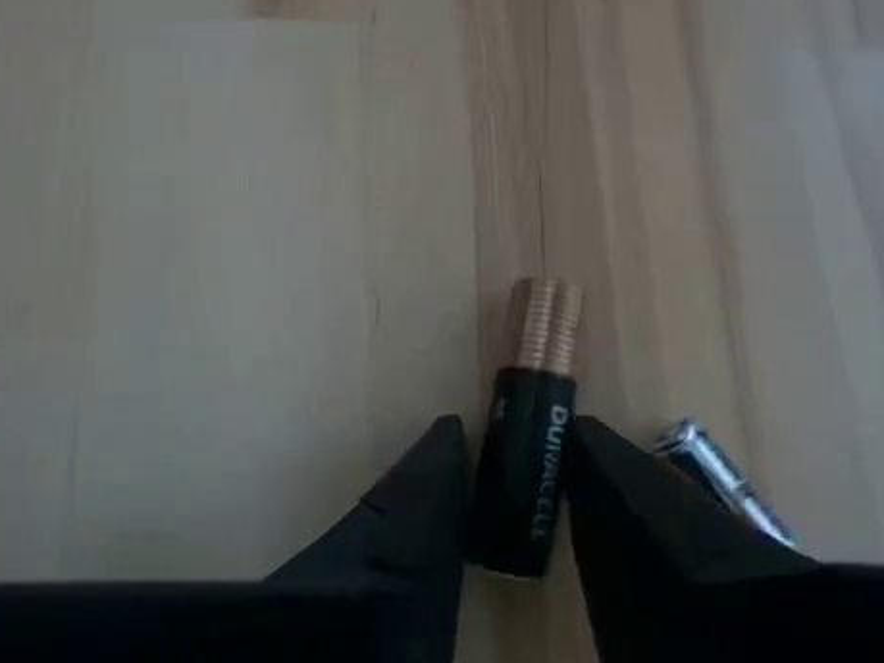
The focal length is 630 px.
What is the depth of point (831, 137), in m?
0.129
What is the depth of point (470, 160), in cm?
12.0
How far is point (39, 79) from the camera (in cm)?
11.6
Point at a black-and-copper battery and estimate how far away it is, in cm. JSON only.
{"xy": [519, 434], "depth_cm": 9.9}
